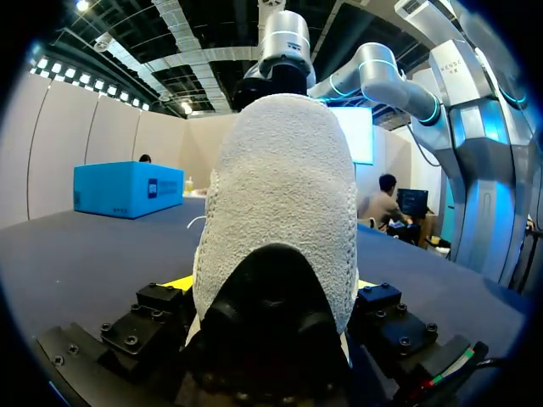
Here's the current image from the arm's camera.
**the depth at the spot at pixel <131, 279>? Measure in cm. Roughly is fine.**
12

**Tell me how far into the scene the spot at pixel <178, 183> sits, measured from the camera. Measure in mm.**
634

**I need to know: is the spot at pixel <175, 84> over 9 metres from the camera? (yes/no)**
no

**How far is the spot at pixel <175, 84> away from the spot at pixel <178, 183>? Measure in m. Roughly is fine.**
5.92

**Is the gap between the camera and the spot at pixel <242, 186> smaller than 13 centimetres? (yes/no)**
yes

